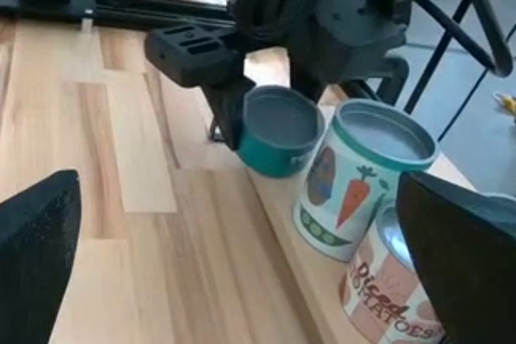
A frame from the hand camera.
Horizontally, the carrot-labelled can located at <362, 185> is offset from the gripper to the right.
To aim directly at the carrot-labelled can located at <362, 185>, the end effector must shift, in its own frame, down.
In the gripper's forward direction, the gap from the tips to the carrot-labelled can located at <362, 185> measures 16.4 cm.
